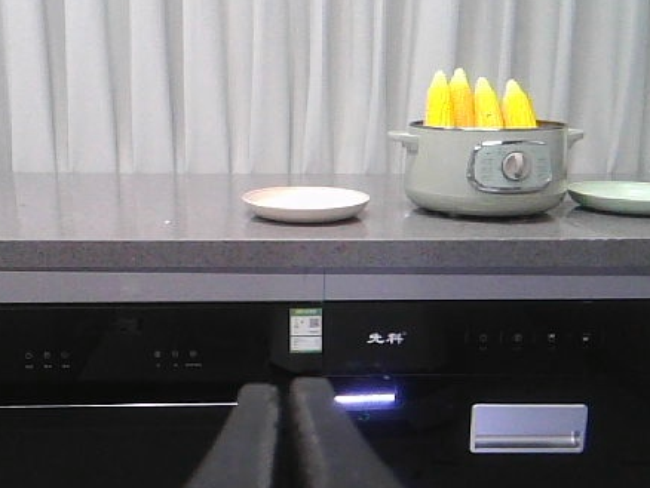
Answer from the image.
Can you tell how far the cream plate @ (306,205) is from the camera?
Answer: 43.0 in
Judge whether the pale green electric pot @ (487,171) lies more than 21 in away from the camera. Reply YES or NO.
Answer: YES
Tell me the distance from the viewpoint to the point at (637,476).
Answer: 42.4 in
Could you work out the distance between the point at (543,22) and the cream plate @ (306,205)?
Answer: 29.4 in
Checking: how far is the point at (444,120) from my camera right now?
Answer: 45.5 in
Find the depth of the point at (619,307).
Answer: 40.0 in
